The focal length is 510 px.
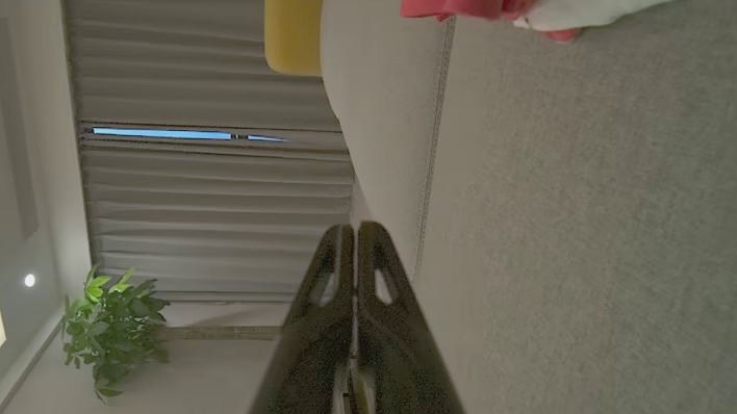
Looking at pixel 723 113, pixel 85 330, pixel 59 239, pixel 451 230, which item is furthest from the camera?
pixel 59 239

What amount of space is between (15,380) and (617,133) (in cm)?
399.2

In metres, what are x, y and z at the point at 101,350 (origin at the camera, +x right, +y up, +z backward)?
(-1.678, -0.900, -3.160)

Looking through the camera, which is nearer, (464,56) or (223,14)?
(464,56)

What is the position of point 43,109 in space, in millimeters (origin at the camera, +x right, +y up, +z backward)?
(-2241, 671, -3418)

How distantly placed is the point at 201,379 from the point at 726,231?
3654mm

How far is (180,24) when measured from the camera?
3393 mm

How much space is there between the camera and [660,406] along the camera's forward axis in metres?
0.16

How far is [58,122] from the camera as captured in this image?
11.366ft

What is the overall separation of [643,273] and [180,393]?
3570 millimetres

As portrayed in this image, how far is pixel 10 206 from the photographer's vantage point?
10.848 ft

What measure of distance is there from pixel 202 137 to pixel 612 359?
149.77 inches

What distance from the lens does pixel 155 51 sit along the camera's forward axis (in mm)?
3441

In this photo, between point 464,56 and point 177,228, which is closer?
point 464,56

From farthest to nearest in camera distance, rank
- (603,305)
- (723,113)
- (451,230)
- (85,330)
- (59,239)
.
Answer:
1. (59,239)
2. (85,330)
3. (451,230)
4. (603,305)
5. (723,113)

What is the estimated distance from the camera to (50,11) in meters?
3.20

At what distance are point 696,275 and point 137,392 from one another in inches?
144.27

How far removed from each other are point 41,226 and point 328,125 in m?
2.25

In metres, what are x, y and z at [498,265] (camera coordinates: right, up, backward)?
(0.066, -0.030, -0.265)

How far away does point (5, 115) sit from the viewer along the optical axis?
316.2 centimetres

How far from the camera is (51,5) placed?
10.457 ft

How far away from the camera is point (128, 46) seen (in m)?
3.40

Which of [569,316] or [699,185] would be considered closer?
[699,185]
